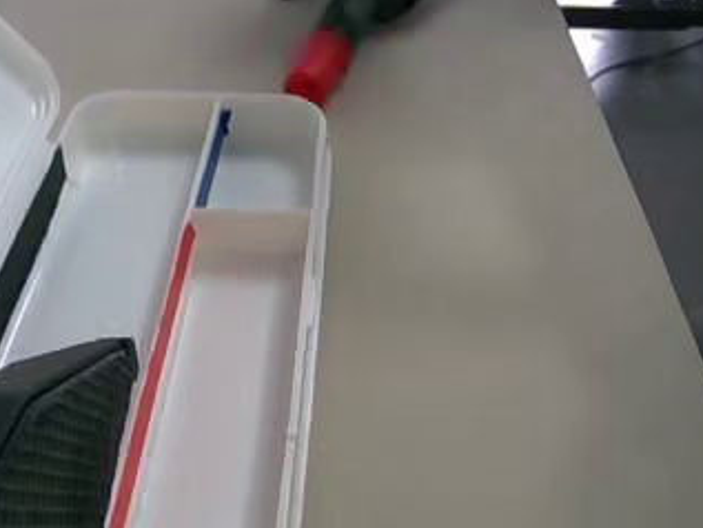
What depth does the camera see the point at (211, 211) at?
The camera is 0.285 meters from the point at (211, 211).
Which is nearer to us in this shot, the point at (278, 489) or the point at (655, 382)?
Going with the point at (278, 489).
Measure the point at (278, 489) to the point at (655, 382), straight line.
Somewhere around 0.121 meters.
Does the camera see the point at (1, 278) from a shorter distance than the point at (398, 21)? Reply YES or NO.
YES
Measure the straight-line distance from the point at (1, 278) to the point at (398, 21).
Somewhere around 0.237 meters.
